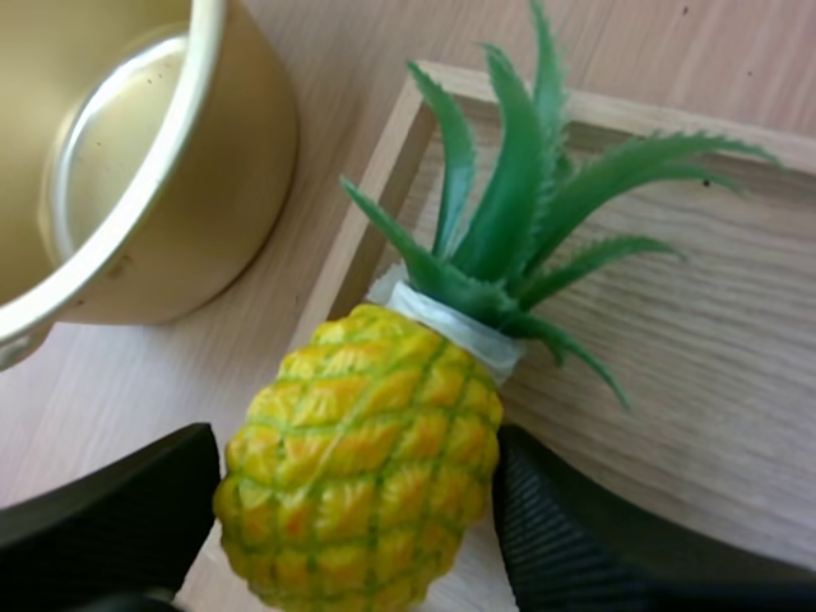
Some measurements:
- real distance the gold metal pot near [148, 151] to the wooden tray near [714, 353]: 22 centimetres
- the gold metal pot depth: 21 centimetres
